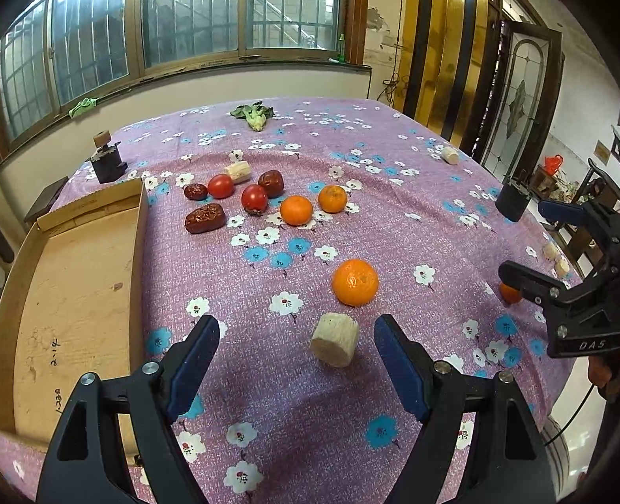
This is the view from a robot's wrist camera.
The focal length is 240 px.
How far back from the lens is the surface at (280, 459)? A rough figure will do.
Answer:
11 centimetres
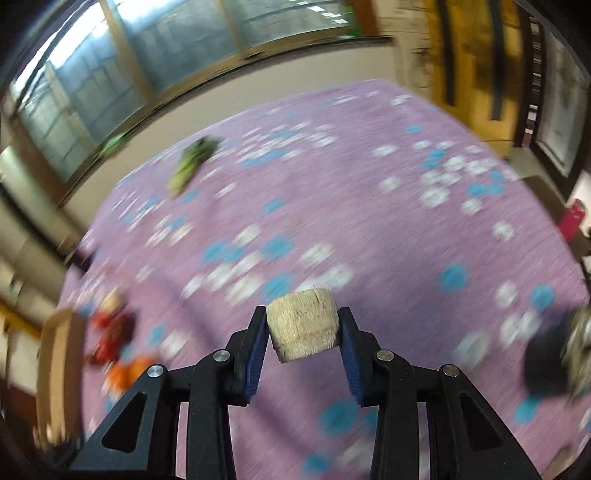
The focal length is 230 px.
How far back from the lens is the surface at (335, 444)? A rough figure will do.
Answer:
10 centimetres
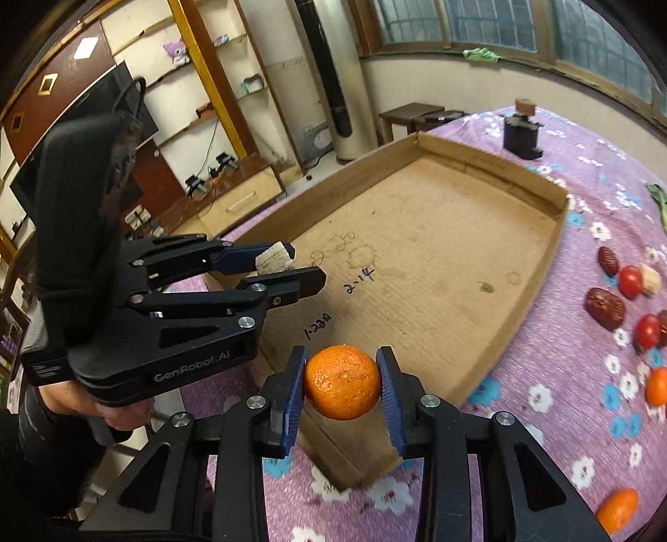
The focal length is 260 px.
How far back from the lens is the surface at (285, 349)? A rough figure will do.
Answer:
18 centimetres
